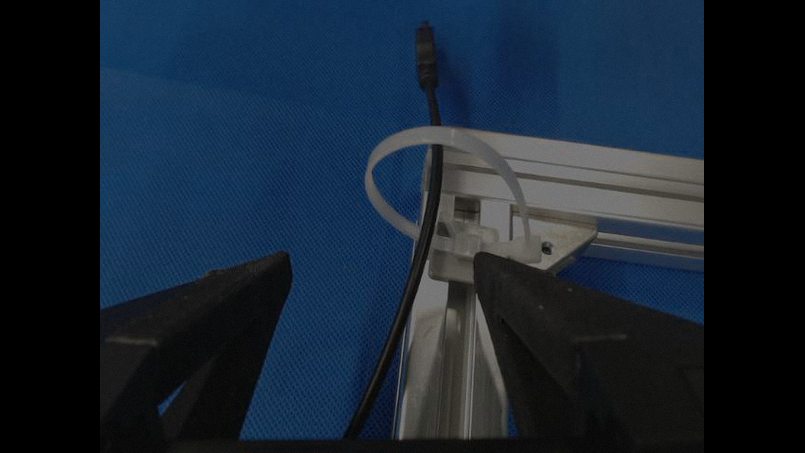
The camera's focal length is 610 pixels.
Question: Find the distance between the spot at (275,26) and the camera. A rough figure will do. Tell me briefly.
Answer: Close to 26 cm.

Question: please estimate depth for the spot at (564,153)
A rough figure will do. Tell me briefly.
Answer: The spot at (564,153) sits about 20 cm away.

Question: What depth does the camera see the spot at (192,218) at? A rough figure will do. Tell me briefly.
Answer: Around 21 cm.

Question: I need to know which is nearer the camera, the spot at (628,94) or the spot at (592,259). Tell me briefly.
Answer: I'd say the spot at (592,259).

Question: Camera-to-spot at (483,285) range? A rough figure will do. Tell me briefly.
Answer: Close to 15 cm.

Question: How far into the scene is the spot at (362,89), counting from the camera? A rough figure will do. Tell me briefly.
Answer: That's 24 cm.

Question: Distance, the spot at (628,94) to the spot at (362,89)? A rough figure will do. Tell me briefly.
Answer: About 11 cm.

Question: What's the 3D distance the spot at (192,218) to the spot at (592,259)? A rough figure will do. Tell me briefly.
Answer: Roughly 14 cm.

